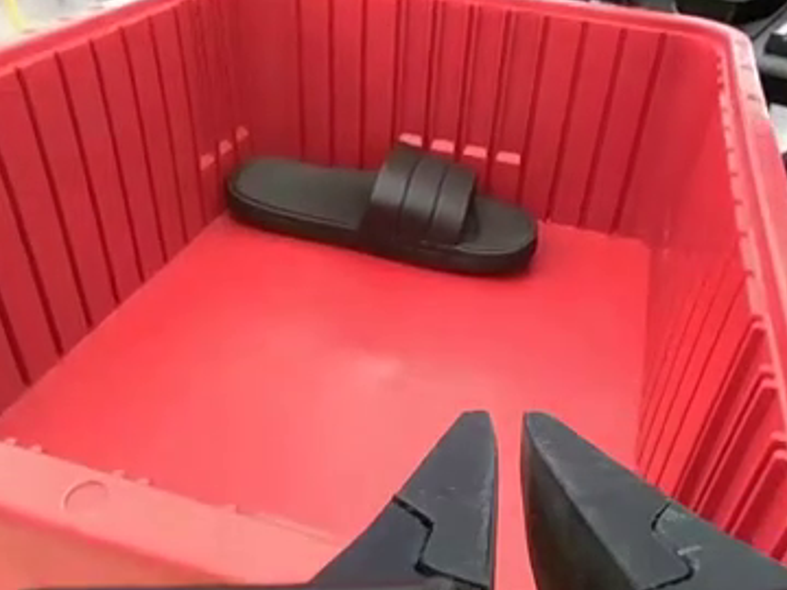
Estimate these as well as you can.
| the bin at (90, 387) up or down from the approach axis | down |
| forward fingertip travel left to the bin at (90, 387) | 31.7 cm |
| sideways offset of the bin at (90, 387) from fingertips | left by 24.1 cm |
